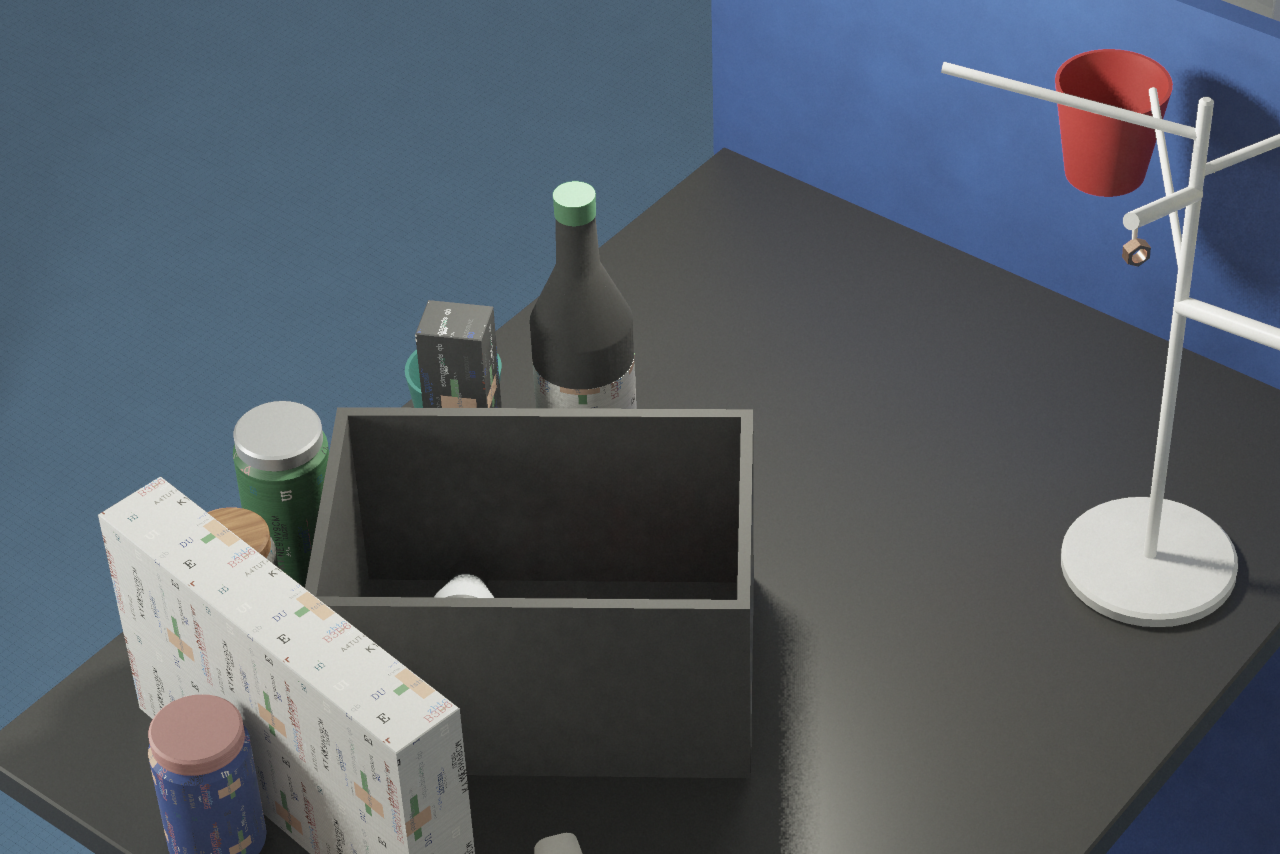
> How far into the scene is the cup at x=1103, y=140, counting from the camera?
2.10m.
> How far into the scene is the nut at x=1139, y=256, counting from the camera?
1.87m.
> How far into the scene is the jar at x=206, y=778, counting from the camera?
1.90m.
